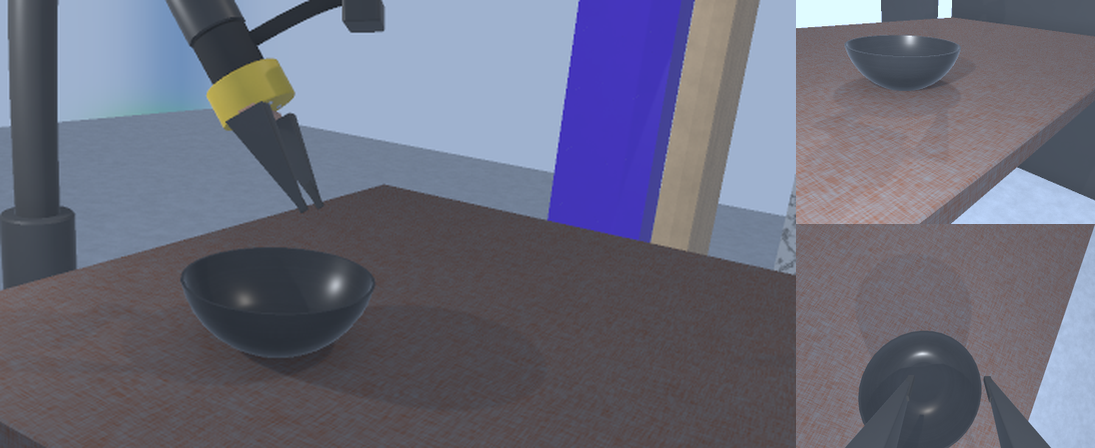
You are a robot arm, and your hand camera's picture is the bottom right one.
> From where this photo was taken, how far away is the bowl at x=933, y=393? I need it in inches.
approx. 11.1 inches
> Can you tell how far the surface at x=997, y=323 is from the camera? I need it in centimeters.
approx. 32.2 centimeters
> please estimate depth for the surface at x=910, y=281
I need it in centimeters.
approx. 29.5 centimeters
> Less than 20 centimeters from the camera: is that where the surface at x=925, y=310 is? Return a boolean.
false
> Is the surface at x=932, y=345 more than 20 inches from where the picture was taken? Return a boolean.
false
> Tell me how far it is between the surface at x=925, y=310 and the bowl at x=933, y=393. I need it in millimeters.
approx. 162 millimeters
